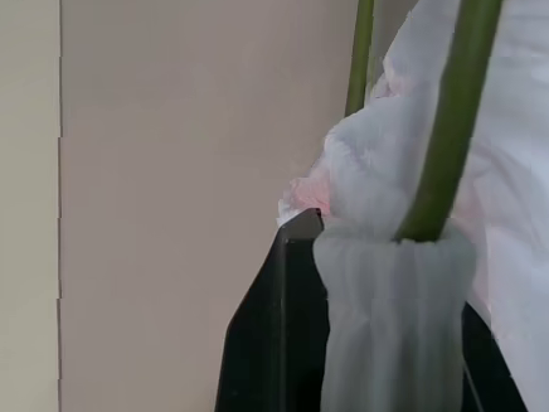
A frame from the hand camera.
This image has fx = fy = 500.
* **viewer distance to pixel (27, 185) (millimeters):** 346
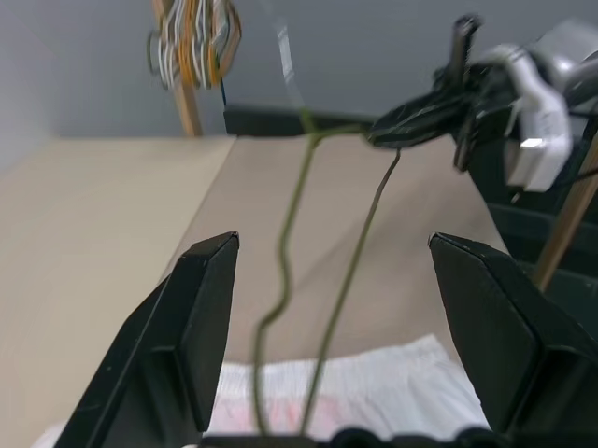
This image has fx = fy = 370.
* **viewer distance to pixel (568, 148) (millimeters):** 227
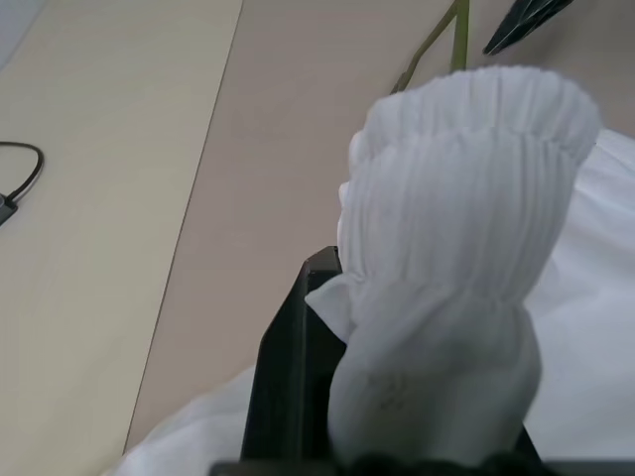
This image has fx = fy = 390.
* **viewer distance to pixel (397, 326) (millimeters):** 69
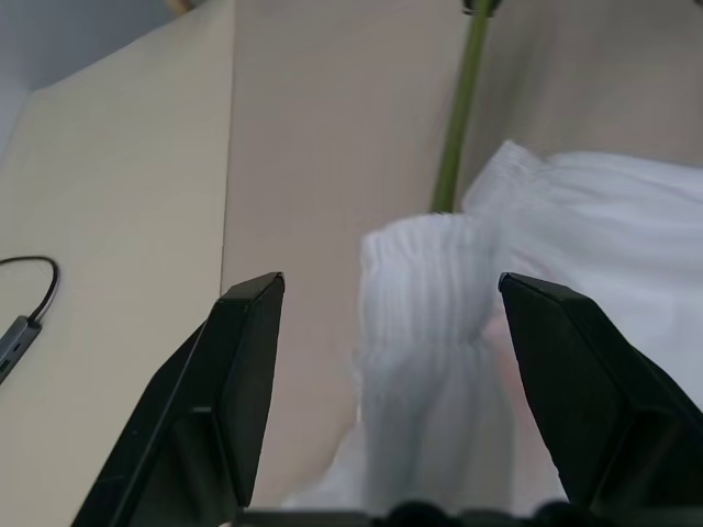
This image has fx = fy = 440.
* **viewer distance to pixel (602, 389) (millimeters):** 66
